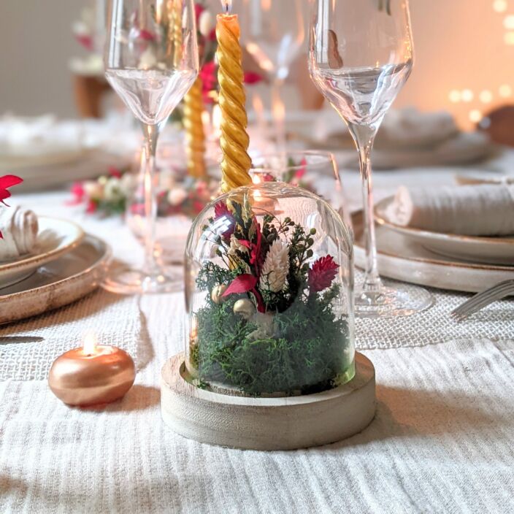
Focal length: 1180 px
### How far should the jaws open to grab the glass cloche? I need it in centimetres. A rough figure will do.
Close to 9 cm.

### distance from the green moss at pixel x=277, y=354 to the wooden base at pixel x=267, y=412? I need it in centimetres. A rough figure will do.
I get 3 cm.

### The wine glass stem at pixel x=369, y=207 length? I need it in centimetres. A rough figure will do.
Around 12 cm long.

### Need depth of the wine glass stem at pixel x=369, y=207 from the camera. I need it in centimetres. A rough figure will do.
It's 88 cm away.

### Guess the length of the green moss. I need it in centimetres. A rough figure will do.
Probably 9 cm.

### Tell me the distance between the camera and the wooden base at pixel x=267, y=412. I need it in centimetres. A rough figure will do.
About 64 cm from the camera.

